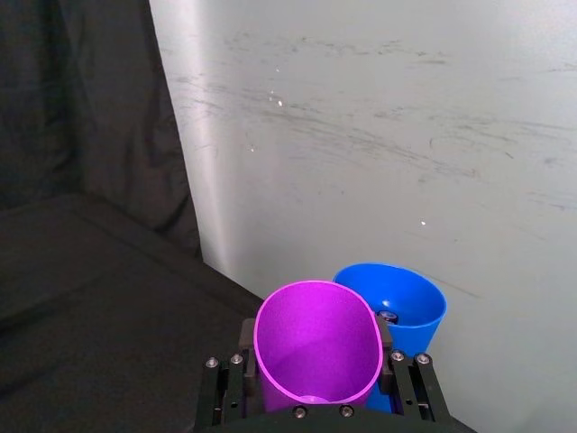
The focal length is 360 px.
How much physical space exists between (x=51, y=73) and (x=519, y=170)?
2.563ft

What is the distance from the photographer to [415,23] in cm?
47.1

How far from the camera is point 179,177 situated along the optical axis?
82.4 cm

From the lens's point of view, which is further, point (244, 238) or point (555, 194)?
point (244, 238)

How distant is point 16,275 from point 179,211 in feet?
1.283

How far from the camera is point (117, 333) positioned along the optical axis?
40.2cm

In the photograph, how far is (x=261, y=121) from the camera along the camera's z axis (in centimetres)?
73.8

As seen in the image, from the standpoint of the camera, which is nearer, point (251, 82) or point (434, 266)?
point (434, 266)

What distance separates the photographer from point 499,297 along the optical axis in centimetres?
51.7

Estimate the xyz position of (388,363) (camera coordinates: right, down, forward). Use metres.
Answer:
(0.041, 0.059, 0.143)

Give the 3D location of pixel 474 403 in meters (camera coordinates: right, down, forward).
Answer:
(0.326, 0.326, 0.614)

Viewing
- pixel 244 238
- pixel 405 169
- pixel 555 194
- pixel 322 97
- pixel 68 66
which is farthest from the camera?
pixel 244 238

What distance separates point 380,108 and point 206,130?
482 millimetres

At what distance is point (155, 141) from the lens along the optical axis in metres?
0.784

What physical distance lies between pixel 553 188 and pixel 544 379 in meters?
0.292

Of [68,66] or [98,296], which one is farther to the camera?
[68,66]

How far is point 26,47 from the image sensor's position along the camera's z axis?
60.6 cm

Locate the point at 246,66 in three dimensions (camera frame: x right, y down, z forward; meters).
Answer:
(-0.083, -0.304, 0.714)

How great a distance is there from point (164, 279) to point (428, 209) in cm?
40.5

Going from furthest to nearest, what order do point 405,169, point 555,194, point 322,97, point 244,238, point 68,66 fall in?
point 244,238 > point 68,66 > point 322,97 > point 405,169 > point 555,194

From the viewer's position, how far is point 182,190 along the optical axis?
32.88 inches

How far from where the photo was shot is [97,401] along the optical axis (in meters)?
0.328

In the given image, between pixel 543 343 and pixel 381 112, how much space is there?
40.6 centimetres
